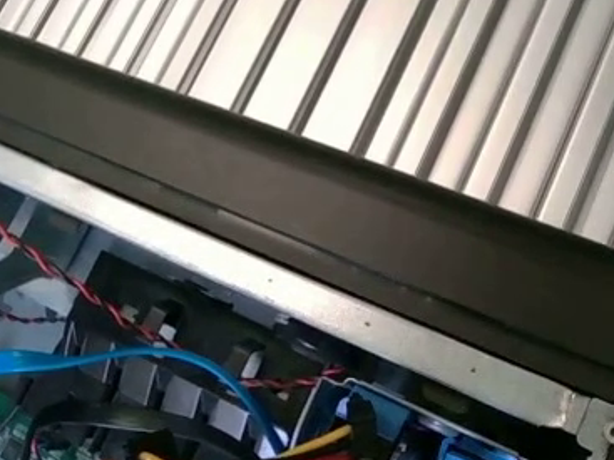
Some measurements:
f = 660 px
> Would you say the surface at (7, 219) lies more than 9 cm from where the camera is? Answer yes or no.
yes
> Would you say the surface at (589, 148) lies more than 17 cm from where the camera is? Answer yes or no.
yes
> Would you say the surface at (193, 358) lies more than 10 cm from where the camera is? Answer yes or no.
yes
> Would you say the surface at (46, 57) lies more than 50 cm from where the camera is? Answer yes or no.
no
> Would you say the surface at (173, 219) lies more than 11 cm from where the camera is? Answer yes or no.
yes
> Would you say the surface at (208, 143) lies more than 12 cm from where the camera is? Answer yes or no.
yes
